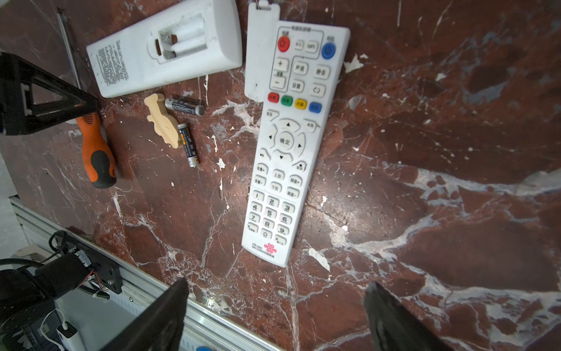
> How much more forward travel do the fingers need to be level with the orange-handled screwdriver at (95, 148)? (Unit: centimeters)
18 centimeters.
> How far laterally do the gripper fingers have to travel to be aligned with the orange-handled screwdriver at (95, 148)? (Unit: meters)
0.23 meters left.
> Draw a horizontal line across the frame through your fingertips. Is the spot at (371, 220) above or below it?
Above.
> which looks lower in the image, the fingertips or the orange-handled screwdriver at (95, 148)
The fingertips.
